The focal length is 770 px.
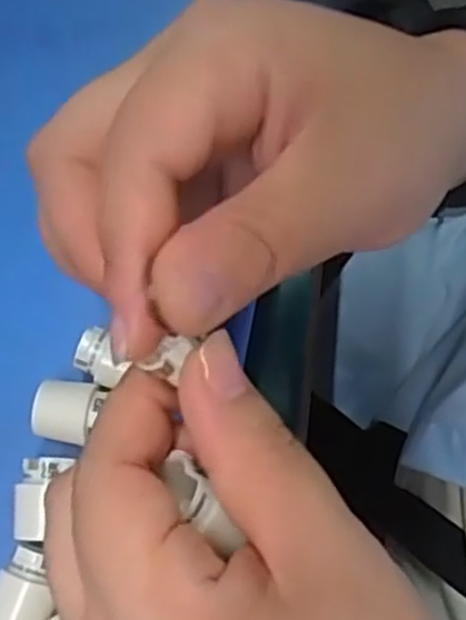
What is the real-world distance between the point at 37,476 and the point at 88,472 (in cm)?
10.4

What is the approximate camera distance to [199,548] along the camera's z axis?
15.2 cm

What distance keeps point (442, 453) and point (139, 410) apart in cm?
17.8

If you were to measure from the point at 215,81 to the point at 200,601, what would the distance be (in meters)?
0.105

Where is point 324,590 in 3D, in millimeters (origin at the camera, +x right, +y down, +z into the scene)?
(18, 56, 150)

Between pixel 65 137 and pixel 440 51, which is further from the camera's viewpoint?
pixel 440 51

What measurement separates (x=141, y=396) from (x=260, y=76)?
0.074 meters

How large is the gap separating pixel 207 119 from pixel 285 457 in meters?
0.073

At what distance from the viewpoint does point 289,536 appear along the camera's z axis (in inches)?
6.09

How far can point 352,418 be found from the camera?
457 mm

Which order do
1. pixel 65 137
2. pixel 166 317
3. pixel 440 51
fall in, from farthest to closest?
pixel 440 51
pixel 65 137
pixel 166 317

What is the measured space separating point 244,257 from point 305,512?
0.055 meters

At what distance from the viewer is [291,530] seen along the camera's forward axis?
155 mm

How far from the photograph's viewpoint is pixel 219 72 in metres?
0.166

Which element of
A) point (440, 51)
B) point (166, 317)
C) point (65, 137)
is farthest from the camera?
point (440, 51)

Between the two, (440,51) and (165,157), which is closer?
(165,157)

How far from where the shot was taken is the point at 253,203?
6.63 inches

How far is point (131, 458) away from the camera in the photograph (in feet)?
0.535

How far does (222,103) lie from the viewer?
167 millimetres

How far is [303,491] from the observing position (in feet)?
0.524

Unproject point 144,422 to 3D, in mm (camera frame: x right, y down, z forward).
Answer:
(-19, 25, 169)

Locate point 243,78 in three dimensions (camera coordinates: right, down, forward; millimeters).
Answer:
(3, -49, 168)
